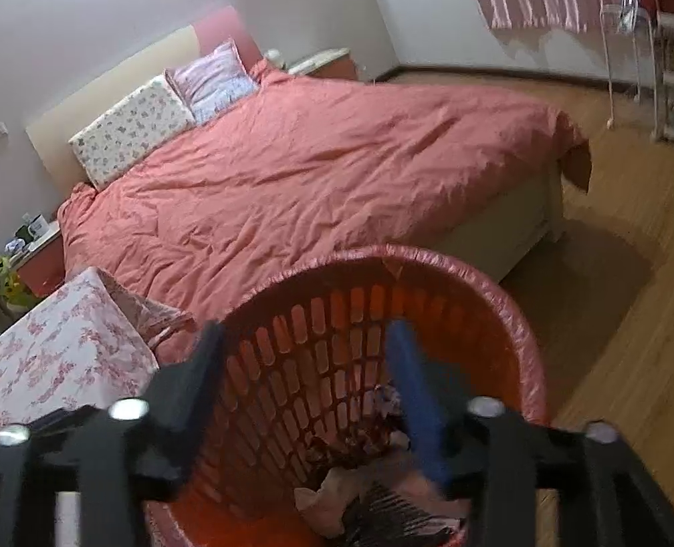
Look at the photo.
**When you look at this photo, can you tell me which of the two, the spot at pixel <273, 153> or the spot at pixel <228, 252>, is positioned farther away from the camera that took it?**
spot at pixel <273, 153>

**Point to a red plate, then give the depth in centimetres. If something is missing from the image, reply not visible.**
not visible

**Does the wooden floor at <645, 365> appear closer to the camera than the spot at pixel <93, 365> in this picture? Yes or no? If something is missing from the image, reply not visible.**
no

